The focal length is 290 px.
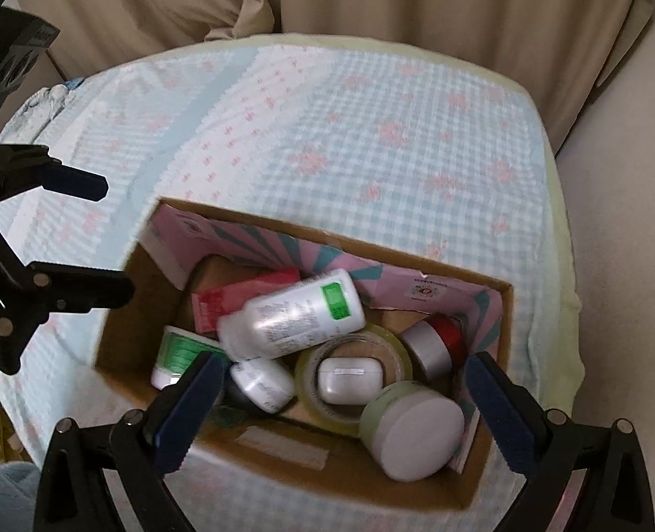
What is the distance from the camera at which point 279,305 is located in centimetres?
19.0

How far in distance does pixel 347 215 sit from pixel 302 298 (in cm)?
14.3

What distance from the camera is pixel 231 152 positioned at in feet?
1.179

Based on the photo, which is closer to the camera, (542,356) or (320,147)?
(542,356)

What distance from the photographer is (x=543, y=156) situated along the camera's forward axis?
321mm

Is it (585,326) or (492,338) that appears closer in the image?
(492,338)

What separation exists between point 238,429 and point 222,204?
0.251 metres

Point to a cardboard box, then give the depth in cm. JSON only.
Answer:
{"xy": [468, 478], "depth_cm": 12.7}

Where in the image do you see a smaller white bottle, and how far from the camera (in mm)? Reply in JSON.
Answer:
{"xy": [262, 383], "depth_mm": 199}

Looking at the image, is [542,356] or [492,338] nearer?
[492,338]

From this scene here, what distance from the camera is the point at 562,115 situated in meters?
0.429

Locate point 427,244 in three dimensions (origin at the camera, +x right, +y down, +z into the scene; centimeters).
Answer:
(10.3, -2.2, 28.5)

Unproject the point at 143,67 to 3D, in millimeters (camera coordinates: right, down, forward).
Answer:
(-525, -557, 535)

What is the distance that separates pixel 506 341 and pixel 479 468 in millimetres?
85

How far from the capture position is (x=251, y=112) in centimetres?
38.9

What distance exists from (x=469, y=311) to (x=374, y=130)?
0.865ft

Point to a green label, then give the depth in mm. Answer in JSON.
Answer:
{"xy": [336, 301], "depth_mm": 188}

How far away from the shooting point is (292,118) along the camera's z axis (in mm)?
375

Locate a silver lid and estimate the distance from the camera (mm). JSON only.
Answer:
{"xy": [435, 341], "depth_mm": 201}

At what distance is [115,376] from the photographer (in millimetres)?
177

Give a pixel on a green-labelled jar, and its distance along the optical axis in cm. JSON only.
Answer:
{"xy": [178, 356], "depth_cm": 19.5}

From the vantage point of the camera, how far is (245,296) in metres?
0.238

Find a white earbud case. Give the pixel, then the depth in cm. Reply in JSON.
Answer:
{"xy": [351, 379], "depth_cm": 21.9}
